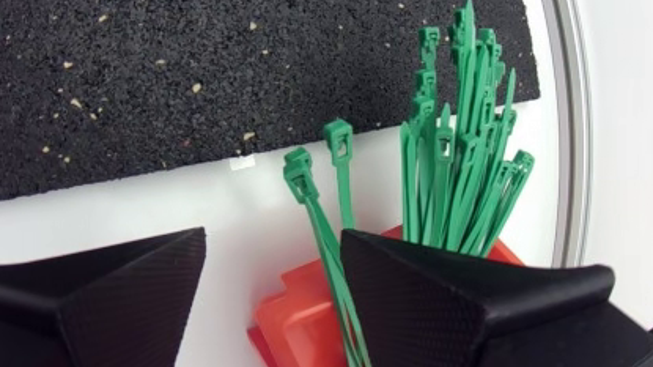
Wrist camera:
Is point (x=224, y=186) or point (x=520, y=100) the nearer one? Should be point (x=224, y=186).
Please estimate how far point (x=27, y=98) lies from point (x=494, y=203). I get 25.3 centimeters.
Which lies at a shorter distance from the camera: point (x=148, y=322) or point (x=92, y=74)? Point (x=148, y=322) sits closer.
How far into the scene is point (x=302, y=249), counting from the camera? It's about 22.8 centimeters away.
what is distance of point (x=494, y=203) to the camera Approximately 18.4 centimeters.
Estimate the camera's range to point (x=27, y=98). I'd estimate 12.8 centimeters.
